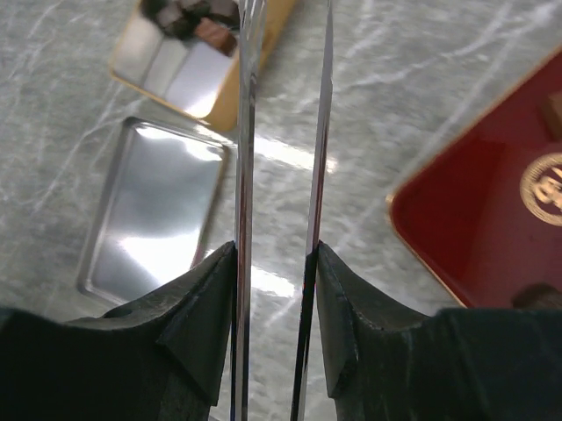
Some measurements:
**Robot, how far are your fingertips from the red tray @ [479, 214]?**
About 0.209 metres.

